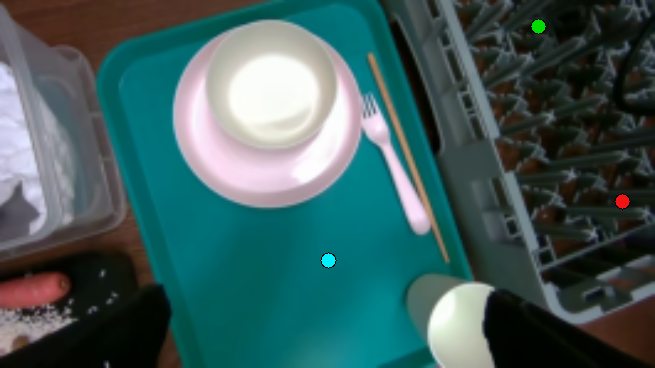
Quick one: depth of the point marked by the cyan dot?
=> 347mm.
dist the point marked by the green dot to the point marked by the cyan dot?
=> 343mm.
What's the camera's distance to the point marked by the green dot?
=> 361mm.
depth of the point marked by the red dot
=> 358mm.
